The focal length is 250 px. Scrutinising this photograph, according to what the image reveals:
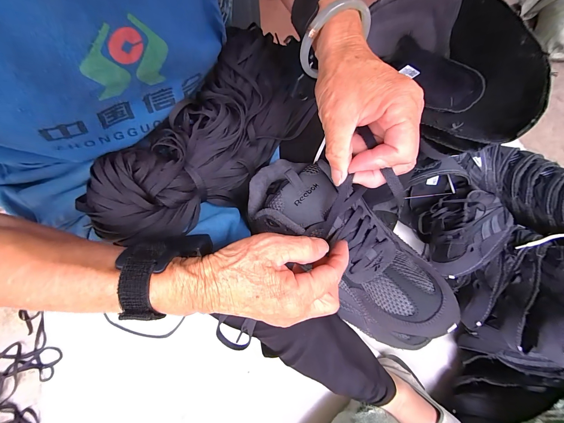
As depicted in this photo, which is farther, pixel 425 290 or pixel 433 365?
pixel 433 365

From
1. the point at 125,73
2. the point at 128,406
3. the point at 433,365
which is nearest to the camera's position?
the point at 125,73

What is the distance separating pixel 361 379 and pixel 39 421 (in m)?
0.662

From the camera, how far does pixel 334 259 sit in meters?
0.212

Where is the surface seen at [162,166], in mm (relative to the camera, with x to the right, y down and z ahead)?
(-124, -47, 265)

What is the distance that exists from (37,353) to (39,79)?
68.5 centimetres

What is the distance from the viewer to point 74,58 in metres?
0.166

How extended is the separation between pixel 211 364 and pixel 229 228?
0.437 meters

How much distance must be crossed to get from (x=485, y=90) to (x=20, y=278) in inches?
17.76

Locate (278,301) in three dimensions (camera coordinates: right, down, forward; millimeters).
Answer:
(-3, 64, 179)

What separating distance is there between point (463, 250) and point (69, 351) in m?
0.880

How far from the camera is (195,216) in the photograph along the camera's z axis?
0.279 m

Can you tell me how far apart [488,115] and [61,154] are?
0.433 m

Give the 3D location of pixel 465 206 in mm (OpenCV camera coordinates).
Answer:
(396, -11, 549)

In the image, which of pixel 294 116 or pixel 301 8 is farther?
pixel 294 116

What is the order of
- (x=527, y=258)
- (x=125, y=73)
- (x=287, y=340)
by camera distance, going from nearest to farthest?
1. (x=125, y=73)
2. (x=287, y=340)
3. (x=527, y=258)

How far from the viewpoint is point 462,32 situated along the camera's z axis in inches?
12.12

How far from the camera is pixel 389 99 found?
0.563ft

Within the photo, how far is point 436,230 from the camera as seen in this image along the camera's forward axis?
58.3cm

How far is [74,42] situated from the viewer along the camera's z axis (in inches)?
6.22

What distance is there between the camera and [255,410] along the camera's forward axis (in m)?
0.548

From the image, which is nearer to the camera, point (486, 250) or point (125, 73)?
point (125, 73)

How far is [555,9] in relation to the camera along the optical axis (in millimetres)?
909
